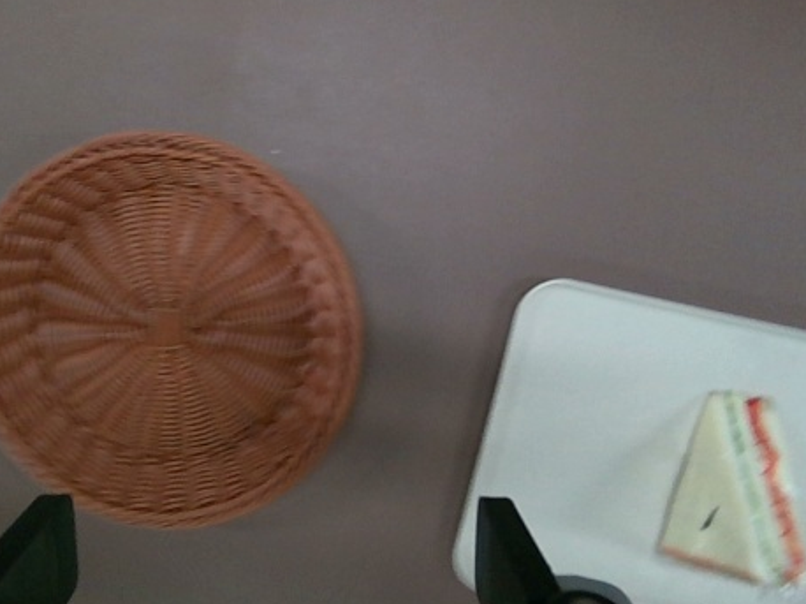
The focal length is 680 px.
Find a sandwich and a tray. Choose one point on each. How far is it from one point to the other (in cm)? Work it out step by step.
Sandwich: at (736, 488), depth ≈ 55.0 cm
Tray: at (609, 402), depth ≈ 54.4 cm
Gap across the image ≈ 12.8 cm
Depth gap = 55.0 - 54.4 = 0.6 cm
Total distance = √(gap across the image² + depth gap²) = √(12.8² + 0.6²) = 12.8 cm
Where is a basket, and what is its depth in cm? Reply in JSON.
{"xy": [161, 328], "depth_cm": 53.0}
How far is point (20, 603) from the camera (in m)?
0.122
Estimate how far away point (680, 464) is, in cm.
54.9
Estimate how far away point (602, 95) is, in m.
0.516
